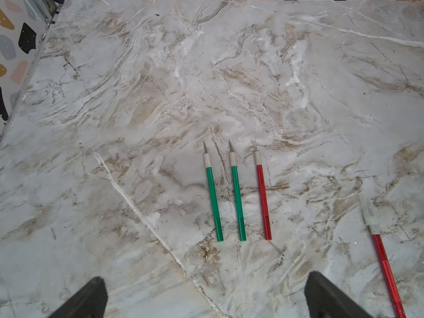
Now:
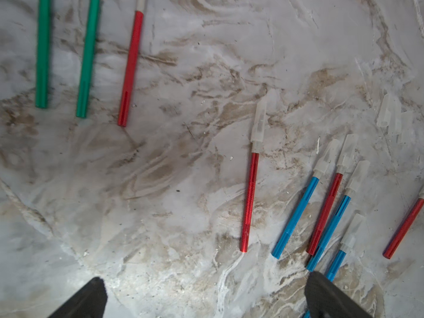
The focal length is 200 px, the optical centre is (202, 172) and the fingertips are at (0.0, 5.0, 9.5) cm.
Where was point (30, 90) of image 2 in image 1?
[211, 231]
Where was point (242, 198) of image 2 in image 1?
[381, 277]
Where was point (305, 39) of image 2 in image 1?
[374, 135]
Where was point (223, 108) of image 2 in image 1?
[333, 205]
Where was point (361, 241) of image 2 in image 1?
out of view
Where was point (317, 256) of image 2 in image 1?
out of view
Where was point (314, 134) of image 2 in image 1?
[422, 202]
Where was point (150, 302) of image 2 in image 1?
out of view
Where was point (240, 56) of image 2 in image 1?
[330, 165]
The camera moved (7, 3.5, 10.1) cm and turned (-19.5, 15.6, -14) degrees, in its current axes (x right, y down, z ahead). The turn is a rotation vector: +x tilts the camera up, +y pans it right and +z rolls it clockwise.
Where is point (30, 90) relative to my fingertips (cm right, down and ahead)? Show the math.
Same point in image 1: (211, 231)
Lens distortion: small
With the camera's turn undone = (211, 231) rotated by (19.5, -15.6, 14) degrees = (150, 156)
Disparity in x = 150 - 30 = 120 px
Pixels from centre = 150 - 202 = -52 px
Depth = (focal length * move right - pixels from centre * move ahead) / disparity = (200 * 7 - (-52) * 10.1) / 120 = (1400 - (-525.2)) / 120 = 1925.2 / 120 = 16.0 cm
Right of the camera ≈ -13.8 cm
Down from the camera ≈ -6.2 cm
Offset = (right, down, depth) - fingertips = (-13.8, -6.2, 16.0) - (0.0, 5.0, 9.5) = (-13.8, -11.2, 6.5) cm
Would the fingertips close on that exact spot? no
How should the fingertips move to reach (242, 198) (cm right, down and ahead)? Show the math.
Same point in image 1: (381, 277)
Lens distortion: small, but non-square pixels can throw off triangulation
Estimated depth ≈ 20.7 cm
Right of the camera ≈ 4.2 cm
Down from the camera ≈ 2.5 cm
Offset = (right, down, depth) - fingertips = (4.2, 2.5, 20.7) - (0.0, 5.0, 9.5) = (4.2, -2.5, 11.2) cm
Would the fingertips close on that exact spot? no
